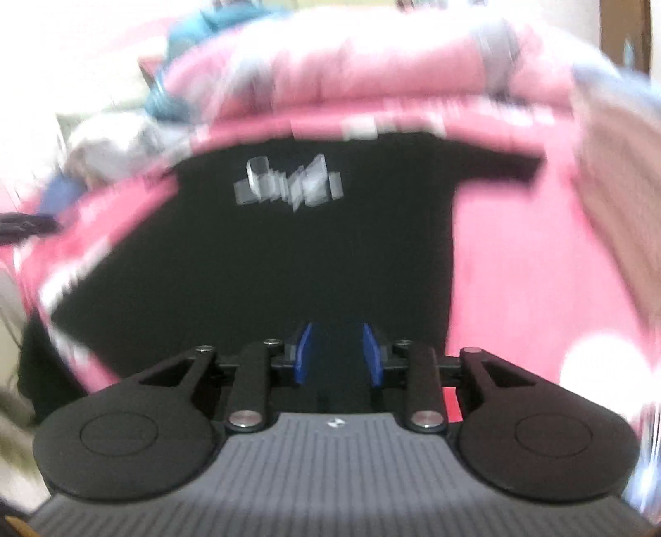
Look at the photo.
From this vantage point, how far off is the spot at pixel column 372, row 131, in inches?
20.8 in
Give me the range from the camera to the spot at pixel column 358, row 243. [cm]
30.9 cm
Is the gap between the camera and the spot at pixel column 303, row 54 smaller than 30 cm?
No
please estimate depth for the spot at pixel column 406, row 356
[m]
0.090 m
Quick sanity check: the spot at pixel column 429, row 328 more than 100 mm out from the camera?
Yes
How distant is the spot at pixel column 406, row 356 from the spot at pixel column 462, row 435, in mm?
39 mm
